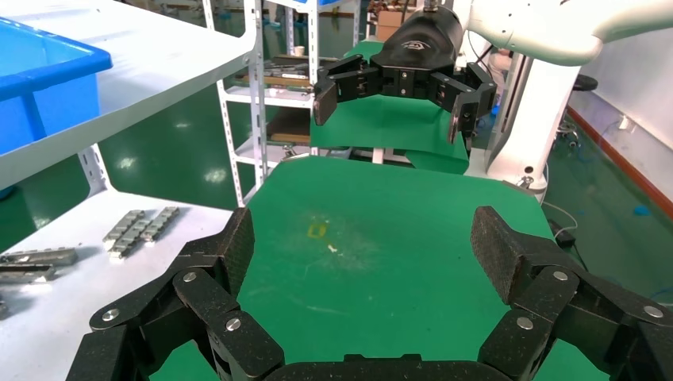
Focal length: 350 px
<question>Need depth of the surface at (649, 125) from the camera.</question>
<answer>2589mm</answer>
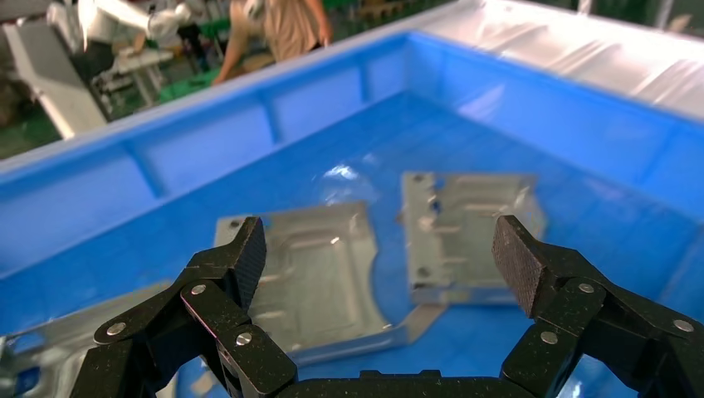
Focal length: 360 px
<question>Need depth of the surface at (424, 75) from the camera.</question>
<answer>405mm</answer>
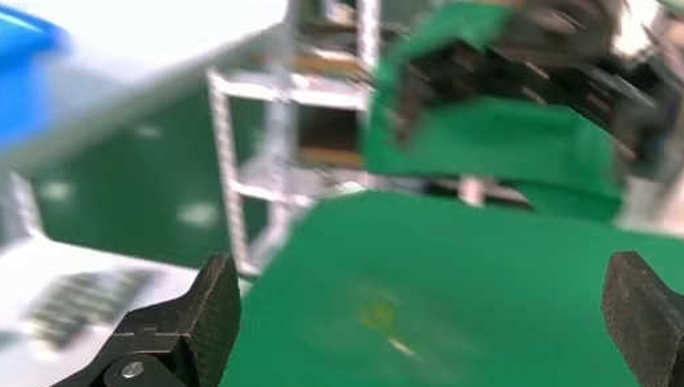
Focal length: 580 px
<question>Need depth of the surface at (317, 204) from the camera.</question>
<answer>813mm</answer>
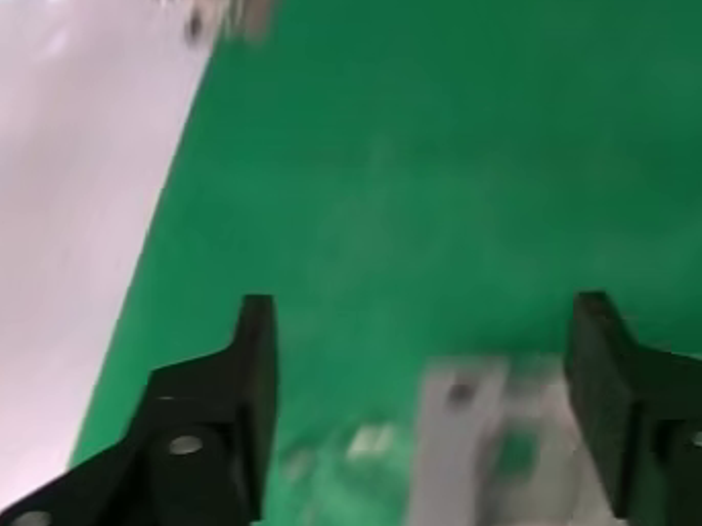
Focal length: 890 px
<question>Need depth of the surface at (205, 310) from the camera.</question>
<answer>315mm</answer>
